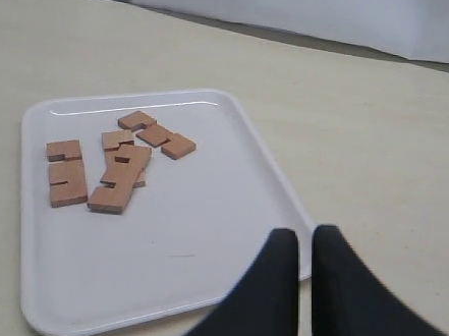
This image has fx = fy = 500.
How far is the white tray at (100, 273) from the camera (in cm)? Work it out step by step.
True size ≈ 19.9 cm
Edge pixels: (22, 222), (299, 202)
Apparent size = √((299 − 22)² + (222 − 202)²) = 278 px
Distance from the camera = focal length × true size ÷ apparent size = 500 × 19.9 ÷ 278 = 35.8 cm
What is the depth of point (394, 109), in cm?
56.8
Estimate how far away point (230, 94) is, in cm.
52.5
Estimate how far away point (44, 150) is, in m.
0.422
